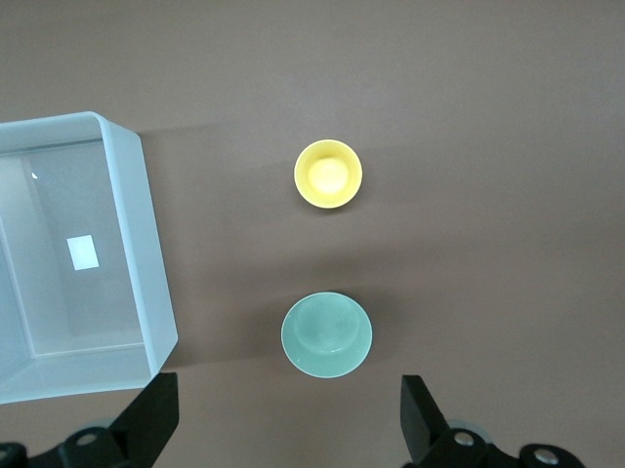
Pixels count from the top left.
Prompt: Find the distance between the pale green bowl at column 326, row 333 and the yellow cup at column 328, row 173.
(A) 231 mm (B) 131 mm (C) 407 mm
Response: (A) 231 mm

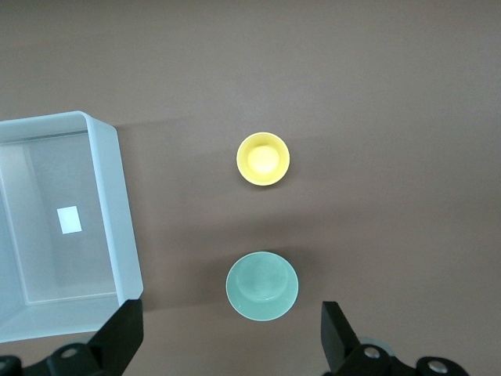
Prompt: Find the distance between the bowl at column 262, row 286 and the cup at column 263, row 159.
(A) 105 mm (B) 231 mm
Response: (B) 231 mm

